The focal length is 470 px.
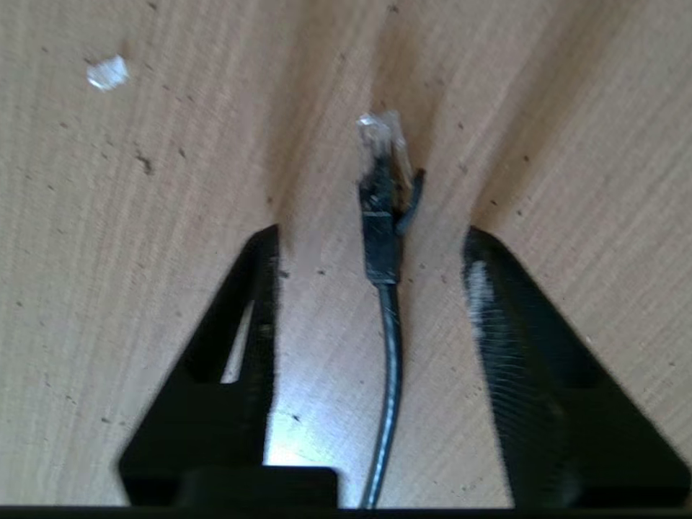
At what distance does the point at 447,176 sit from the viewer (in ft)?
0.379

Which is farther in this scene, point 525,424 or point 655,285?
point 655,285

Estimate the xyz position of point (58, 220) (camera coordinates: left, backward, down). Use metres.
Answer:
(0.075, -0.121, -0.010)

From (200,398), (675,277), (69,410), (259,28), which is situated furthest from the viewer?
(69,410)

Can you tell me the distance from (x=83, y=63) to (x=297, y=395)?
106 millimetres

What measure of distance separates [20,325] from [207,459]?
10.2cm

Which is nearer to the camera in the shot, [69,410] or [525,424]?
[525,424]

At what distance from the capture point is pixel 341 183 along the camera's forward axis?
0.381 feet

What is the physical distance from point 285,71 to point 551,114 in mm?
59

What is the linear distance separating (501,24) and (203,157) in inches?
2.80

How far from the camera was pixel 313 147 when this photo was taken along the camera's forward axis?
0.365 feet

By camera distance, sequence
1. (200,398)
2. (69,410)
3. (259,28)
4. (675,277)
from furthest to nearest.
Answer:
(69,410) > (675,277) > (259,28) > (200,398)

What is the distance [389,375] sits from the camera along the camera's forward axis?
14.3 cm

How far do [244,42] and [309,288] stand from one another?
6.3 centimetres

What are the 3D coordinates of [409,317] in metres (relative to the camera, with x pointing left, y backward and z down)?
(-0.018, -0.135, 0.016)

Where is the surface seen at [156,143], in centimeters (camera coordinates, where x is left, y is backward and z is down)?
(4.5, -11.1, -2.8)

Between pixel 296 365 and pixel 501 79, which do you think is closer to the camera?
pixel 501 79

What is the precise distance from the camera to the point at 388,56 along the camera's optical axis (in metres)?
0.102

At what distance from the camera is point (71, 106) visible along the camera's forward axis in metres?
0.107

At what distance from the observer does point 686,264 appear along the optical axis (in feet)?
0.398

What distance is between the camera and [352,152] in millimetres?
112

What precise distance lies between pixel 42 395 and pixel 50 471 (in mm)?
41

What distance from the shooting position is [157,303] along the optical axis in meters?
0.132
